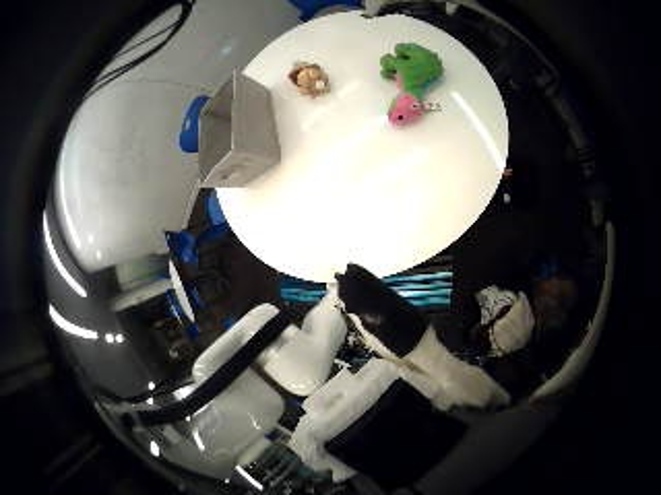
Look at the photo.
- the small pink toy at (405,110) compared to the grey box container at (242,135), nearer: the small pink toy
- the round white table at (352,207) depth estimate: 36.2 cm
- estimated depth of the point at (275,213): 47.7 cm
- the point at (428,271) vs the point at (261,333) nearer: the point at (261,333)
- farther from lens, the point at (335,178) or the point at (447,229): the point at (335,178)
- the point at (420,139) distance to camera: 25.7 cm
